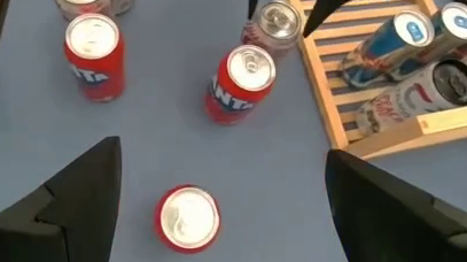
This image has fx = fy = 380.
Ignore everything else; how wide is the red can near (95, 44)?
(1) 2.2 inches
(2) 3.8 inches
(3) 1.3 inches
(1)
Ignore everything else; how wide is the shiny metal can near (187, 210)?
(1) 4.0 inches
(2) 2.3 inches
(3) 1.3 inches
(2)
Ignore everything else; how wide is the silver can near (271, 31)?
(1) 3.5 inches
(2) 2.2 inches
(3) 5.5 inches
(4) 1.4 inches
(2)
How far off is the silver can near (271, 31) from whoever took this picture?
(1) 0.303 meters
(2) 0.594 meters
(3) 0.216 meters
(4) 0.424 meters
(4)
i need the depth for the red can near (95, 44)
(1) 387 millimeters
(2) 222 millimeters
(1)
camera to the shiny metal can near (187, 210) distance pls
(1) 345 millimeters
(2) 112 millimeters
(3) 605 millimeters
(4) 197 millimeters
(1)
